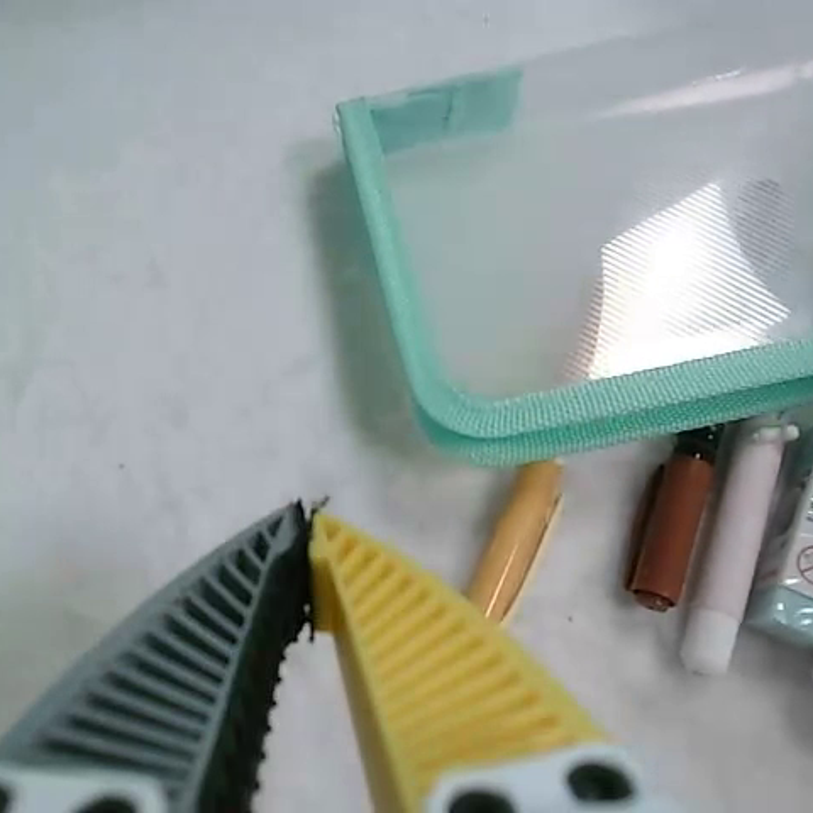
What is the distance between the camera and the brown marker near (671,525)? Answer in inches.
7.9 in
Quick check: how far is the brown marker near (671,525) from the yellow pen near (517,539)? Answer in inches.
1.6 in
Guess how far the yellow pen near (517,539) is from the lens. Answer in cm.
20.6 cm
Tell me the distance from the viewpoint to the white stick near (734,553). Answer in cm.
19.8 cm
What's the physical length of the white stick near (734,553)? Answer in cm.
7.1 cm
